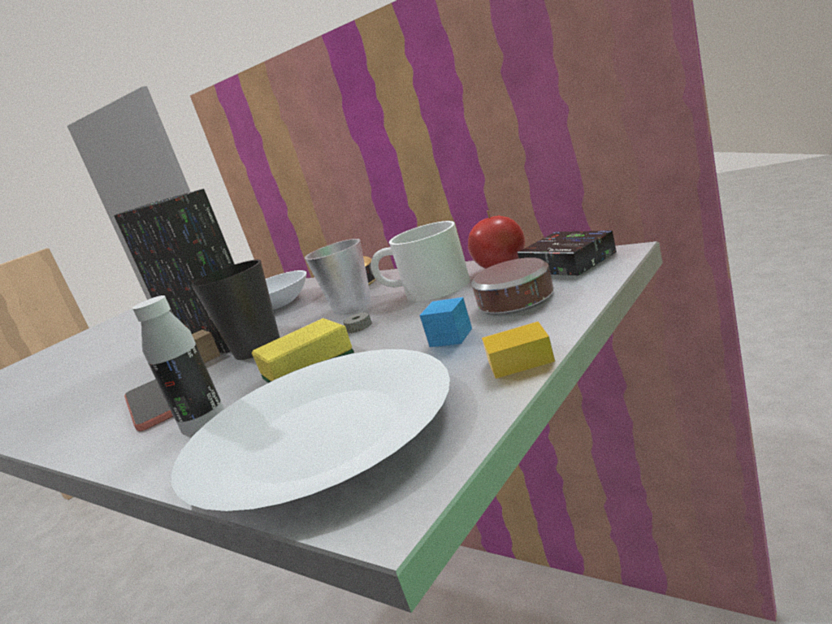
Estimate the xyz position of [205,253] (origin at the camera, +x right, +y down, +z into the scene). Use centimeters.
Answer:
(-26.9, -7.5, 78.2)

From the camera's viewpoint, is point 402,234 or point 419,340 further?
point 402,234

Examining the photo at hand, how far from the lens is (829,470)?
59.12 inches

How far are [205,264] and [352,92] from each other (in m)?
0.587

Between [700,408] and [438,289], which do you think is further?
[700,408]

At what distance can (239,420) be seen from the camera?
55.3 cm

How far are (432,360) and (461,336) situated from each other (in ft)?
0.255

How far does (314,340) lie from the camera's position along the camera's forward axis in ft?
2.097

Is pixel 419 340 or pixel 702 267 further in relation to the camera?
pixel 702 267

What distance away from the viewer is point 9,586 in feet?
6.919

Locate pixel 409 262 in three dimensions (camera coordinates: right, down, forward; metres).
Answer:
(-0.008, -0.062, 0.754)

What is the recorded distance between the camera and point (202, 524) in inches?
17.72

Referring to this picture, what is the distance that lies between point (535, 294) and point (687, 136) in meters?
0.464

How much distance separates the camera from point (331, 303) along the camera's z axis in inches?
32.33

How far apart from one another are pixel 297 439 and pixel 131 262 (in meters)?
3.837

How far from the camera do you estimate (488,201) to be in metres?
1.143

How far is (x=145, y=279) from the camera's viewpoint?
2.899 feet
